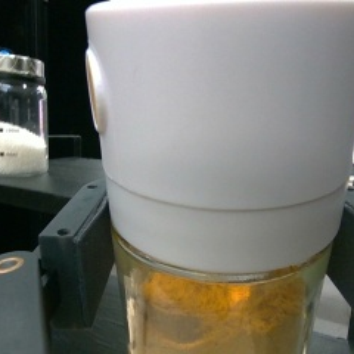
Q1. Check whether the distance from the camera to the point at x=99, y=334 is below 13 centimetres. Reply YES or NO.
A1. NO.

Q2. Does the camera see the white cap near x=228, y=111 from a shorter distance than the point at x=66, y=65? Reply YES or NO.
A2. YES.

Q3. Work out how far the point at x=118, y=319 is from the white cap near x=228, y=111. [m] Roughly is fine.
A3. 0.32 metres.

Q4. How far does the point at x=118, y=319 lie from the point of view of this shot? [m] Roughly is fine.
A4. 0.33 metres.

